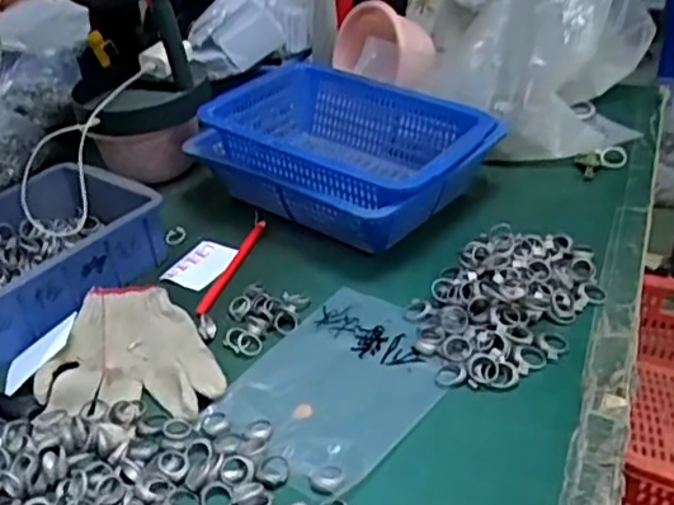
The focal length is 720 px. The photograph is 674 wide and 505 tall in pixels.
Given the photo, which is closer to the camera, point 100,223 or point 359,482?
point 359,482

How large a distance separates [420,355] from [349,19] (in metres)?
0.637

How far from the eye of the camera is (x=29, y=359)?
604 mm

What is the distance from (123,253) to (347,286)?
0.733 ft

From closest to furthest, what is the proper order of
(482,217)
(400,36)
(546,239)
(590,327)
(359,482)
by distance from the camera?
(359,482), (590,327), (546,239), (482,217), (400,36)

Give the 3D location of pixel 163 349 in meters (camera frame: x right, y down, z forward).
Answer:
(-0.149, 0.083, 0.614)

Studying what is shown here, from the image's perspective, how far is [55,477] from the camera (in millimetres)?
502

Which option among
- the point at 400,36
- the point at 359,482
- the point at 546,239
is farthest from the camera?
the point at 400,36

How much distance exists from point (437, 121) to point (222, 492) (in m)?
0.490

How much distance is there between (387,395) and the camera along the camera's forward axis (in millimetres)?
547

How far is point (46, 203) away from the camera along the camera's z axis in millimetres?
838

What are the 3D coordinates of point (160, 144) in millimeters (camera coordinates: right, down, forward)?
(-217, -133, 877)

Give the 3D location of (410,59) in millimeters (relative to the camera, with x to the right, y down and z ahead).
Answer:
(104, -275, 1022)

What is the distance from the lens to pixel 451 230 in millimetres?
763

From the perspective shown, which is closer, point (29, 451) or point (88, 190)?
point (29, 451)

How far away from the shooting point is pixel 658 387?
1.220 m

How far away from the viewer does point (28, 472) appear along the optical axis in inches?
19.67

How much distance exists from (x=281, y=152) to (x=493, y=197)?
0.808 ft

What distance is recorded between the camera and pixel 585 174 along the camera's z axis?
819 millimetres

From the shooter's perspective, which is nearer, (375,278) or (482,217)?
(375,278)

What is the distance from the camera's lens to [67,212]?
840 millimetres

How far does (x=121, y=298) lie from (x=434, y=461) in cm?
34.3

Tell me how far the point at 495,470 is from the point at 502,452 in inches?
0.71
